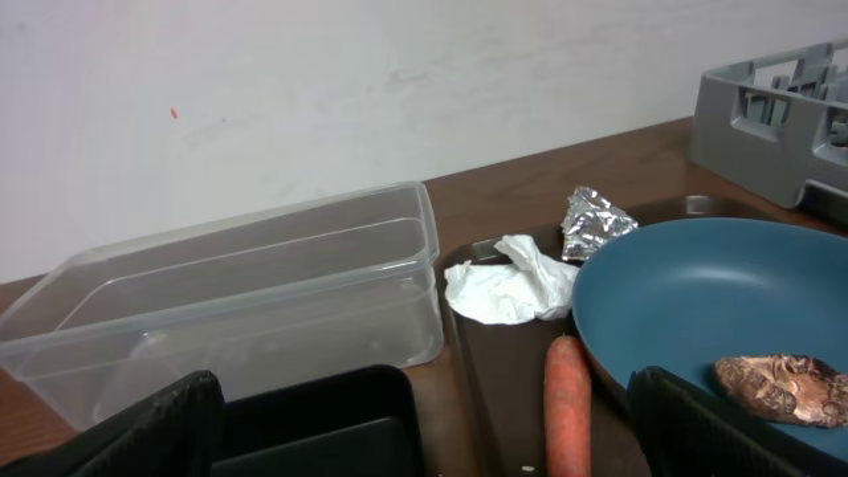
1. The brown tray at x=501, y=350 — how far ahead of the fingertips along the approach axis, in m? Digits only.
0.178
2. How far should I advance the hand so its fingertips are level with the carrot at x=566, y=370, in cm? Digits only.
12.8
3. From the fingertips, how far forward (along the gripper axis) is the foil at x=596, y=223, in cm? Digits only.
29.1
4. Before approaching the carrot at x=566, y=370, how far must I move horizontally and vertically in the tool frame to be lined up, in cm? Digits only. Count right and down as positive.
[8.5, 11.3]
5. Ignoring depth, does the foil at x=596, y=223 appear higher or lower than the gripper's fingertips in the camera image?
Higher.
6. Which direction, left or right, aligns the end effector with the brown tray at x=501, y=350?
right
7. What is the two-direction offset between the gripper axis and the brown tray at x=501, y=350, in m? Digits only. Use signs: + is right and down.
[0.055, 0.141]
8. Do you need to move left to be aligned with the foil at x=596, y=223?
Nope.
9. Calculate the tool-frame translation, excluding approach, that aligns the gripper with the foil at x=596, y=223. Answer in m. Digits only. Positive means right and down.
[0.156, 0.089]
